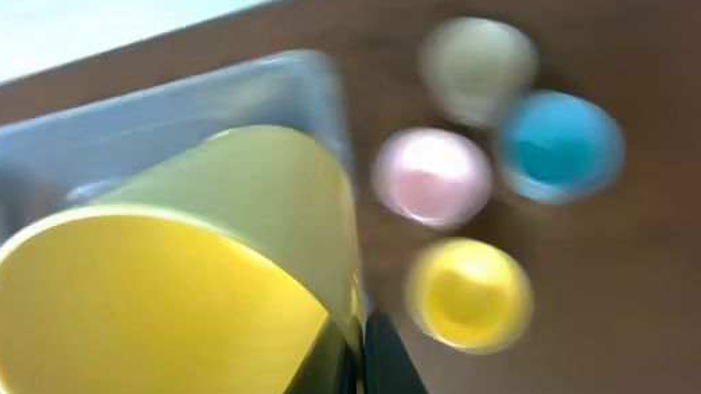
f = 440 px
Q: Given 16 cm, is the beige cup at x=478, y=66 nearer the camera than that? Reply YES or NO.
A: NO
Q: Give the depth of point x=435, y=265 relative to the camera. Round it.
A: 33 cm from the camera.
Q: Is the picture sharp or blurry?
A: Quite blurry
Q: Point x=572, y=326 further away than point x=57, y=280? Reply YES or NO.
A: YES
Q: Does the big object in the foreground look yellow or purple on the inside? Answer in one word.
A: Yellow
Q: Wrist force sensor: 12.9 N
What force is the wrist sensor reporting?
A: 12.9 N
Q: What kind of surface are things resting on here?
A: They are resting on a dark brown surface.
